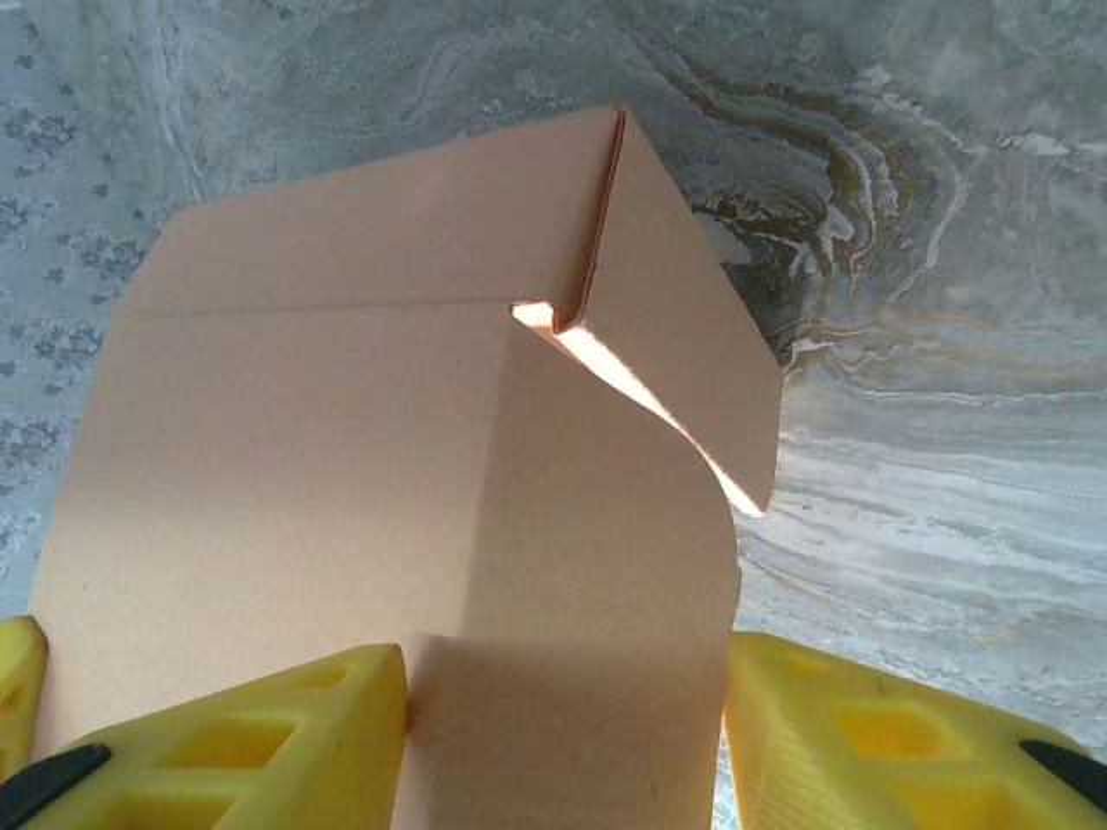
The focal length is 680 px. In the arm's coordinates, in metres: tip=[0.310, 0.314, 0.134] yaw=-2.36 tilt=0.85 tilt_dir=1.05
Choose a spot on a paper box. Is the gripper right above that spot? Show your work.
Paper box: at (336, 453)
Spot straight below the gripper: (563, 671)
Gap right in the image ≈ -0.050 m
Gap up in the image ≈ 0.013 m
Image right, in the arm's axes = (cos(yaw), sin(yaw)) = (cos(-2.36), sin(-2.36)) = (-0.710, -0.704)
Image up, in the arm's axes = (-sin(yaw), cos(yaw)) = (0.704, -0.710)
Move = gap right × image right + gap up × image up = -0.050 × (-0.710, -0.704) + 0.013 × (0.704, -0.710) = (0.045, 0.026) m
New position = tip + move = (0.310, 0.314) + (0.045, 0.026) = (0.355, 0.340) m
Length of the move = √(0.045² + 0.026²) = 0.052 m
Lined up (within 0.02 m)? 0.052 ≥ 0.02, so no
